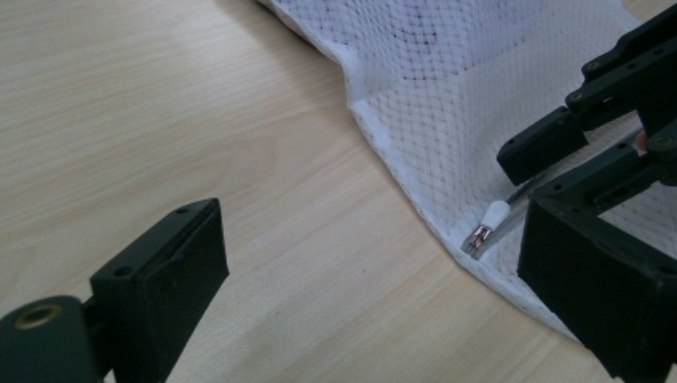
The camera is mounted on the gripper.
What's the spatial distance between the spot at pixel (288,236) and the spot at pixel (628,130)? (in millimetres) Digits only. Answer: 241
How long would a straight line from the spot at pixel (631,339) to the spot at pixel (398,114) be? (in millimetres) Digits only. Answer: 167
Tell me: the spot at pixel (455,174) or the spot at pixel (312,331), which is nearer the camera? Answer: spot at pixel (312,331)
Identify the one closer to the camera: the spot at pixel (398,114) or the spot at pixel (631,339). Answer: spot at pixel (631,339)
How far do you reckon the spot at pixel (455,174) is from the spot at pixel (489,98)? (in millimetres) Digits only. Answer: 70
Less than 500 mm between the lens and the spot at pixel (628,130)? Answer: Yes
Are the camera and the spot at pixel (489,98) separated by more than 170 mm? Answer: Yes
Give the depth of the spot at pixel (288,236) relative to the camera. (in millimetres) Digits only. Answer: 177
